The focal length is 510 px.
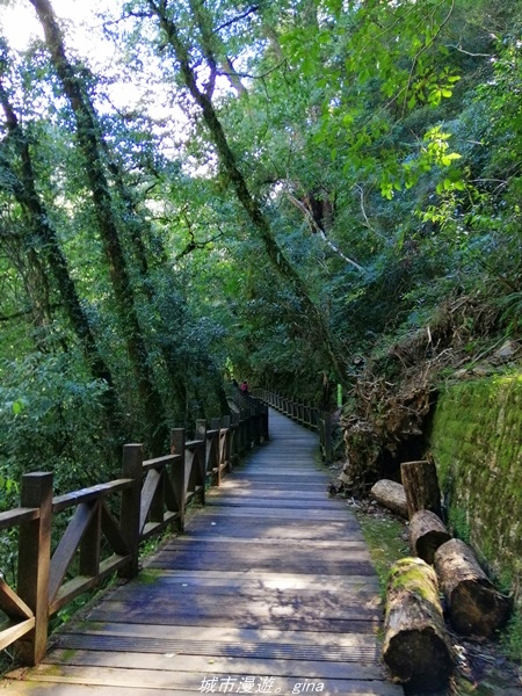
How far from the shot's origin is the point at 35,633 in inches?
117

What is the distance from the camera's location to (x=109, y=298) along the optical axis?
36.4 ft

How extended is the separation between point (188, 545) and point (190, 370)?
7610 mm

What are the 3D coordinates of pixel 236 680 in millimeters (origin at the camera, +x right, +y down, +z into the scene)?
(-139, 1857, 2824)

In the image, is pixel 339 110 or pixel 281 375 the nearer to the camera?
pixel 339 110

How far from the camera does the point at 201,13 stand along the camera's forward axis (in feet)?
33.4

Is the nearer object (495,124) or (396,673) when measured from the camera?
(396,673)

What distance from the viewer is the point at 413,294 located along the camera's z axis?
1041 cm

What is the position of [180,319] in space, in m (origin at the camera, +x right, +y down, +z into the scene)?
(-1.90, -0.67, 11.90)

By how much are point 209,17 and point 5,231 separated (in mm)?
5986

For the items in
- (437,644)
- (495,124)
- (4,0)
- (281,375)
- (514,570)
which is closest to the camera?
(437,644)

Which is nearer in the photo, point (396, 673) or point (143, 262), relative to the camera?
point (396, 673)

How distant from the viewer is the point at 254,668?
2953mm

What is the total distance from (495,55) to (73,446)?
1121 centimetres

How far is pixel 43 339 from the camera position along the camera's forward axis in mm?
8797

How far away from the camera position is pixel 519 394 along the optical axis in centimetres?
389

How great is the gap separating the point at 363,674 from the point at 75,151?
9.96 meters

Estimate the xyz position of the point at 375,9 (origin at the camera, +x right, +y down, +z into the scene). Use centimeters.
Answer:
(98, -289, 431)

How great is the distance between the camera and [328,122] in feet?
15.4

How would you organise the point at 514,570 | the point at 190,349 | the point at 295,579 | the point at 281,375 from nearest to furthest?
the point at 514,570 → the point at 295,579 → the point at 190,349 → the point at 281,375

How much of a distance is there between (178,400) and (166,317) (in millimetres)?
2532

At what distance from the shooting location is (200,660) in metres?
3.04

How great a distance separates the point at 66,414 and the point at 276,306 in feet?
21.8
